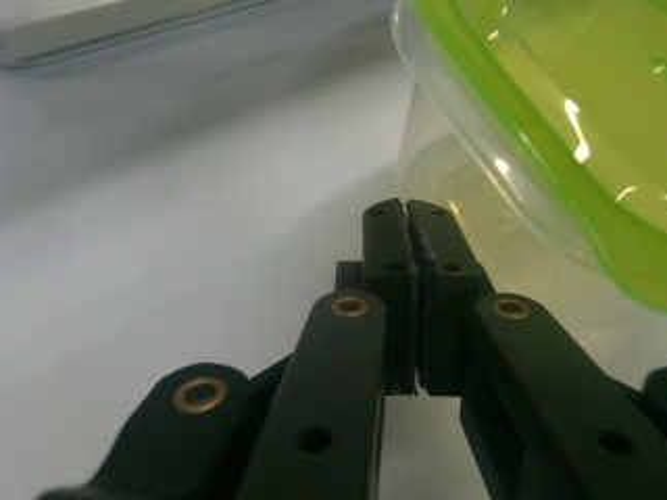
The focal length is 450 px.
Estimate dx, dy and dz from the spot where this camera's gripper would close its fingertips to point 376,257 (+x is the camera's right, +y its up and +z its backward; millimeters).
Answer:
(-11, 1, 21)

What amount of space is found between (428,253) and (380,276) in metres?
0.012

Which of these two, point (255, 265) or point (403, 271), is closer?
point (403, 271)

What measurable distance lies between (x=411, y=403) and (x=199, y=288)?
0.197 ft

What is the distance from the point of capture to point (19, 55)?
130 mm

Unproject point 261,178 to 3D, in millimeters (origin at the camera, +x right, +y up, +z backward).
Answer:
(-20, 21, -133)

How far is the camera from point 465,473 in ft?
0.345

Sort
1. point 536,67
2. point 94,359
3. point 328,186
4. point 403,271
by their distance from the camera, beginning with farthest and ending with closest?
point 536,67, point 328,186, point 94,359, point 403,271

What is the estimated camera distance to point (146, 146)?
0.132 metres

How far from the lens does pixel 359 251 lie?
0.127m

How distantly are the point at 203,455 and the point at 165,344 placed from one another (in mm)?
62

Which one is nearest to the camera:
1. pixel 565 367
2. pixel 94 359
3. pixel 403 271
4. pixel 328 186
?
pixel 565 367

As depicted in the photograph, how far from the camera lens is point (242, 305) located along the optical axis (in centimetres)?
11.6

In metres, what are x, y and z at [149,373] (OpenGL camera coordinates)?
(-0.042, -0.028, -0.106)

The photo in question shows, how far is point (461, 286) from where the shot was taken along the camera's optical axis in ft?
0.265

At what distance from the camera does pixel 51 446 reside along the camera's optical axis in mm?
98

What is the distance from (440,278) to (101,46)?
0.127 metres

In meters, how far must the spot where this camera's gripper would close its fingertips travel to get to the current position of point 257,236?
0.043

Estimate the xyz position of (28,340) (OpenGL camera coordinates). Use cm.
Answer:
(-6.8, -2.0, -10.6)

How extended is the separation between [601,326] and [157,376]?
0.379 ft

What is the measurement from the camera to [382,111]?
151mm

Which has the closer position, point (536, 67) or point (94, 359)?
point (94, 359)

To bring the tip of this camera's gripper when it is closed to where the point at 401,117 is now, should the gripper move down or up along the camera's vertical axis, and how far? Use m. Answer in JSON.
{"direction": "up", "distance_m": 0.046}

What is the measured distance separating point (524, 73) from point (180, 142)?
12.8 cm

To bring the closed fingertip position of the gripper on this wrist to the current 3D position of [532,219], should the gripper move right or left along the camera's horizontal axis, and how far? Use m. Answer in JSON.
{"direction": "right", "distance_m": 0.041}

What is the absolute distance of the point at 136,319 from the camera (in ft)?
0.365

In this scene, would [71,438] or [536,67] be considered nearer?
[71,438]
